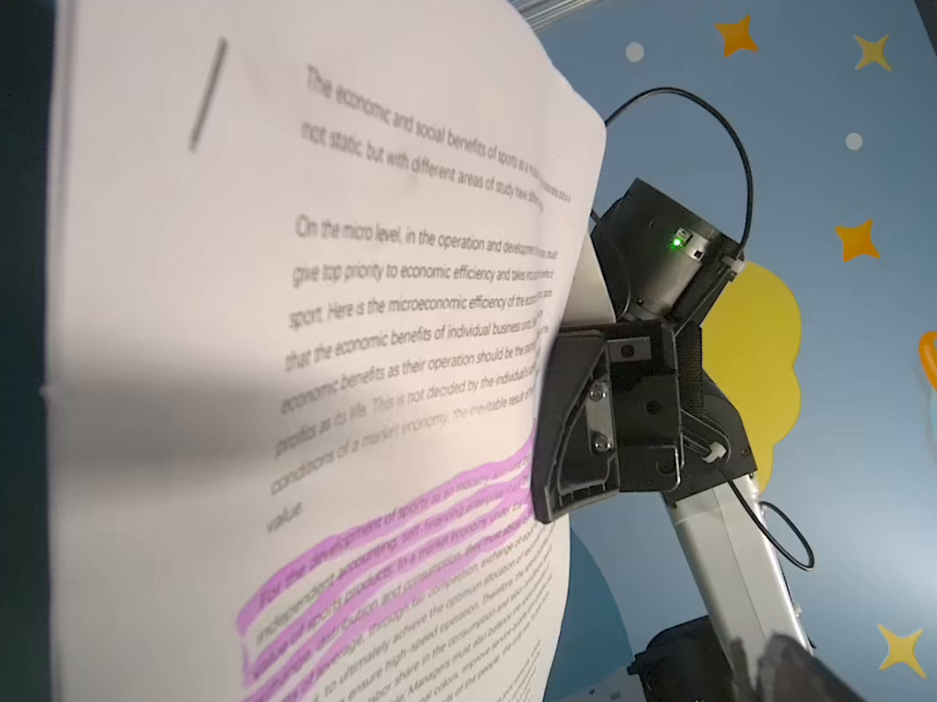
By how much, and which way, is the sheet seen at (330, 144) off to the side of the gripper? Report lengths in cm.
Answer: 1.9 centimeters to the left
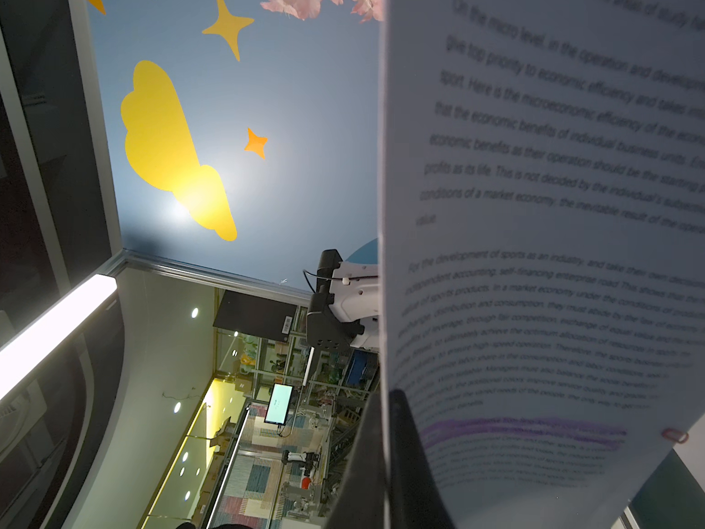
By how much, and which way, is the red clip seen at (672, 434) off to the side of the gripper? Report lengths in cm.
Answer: 12.4 centimeters to the right
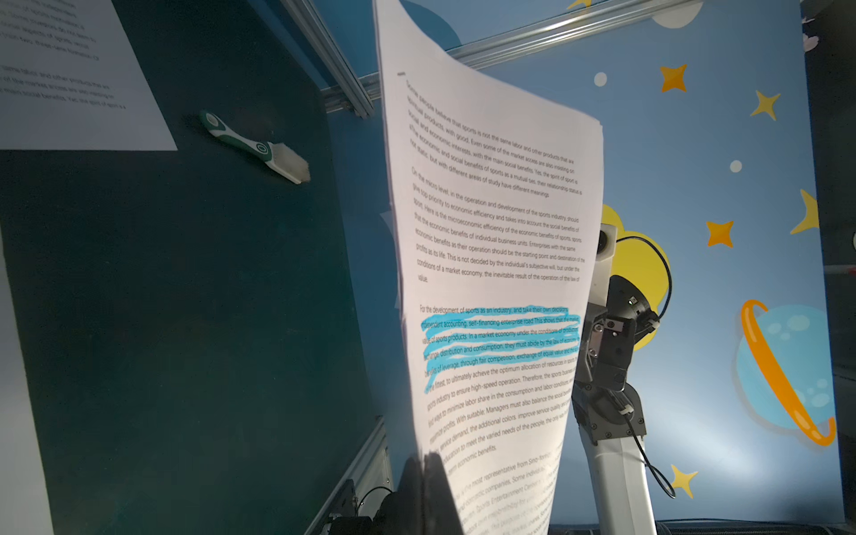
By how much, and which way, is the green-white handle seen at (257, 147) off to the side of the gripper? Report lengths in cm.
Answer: 21.6 centimeters to the left
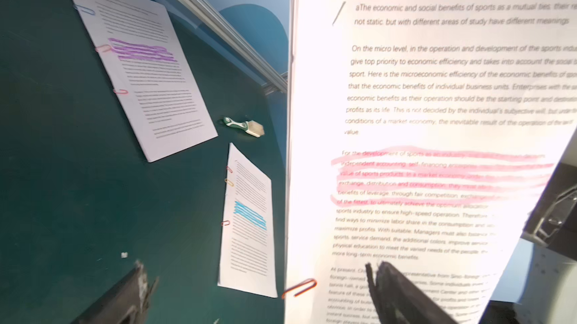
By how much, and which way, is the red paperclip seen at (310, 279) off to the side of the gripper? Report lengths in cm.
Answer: 3.7 centimeters to the right
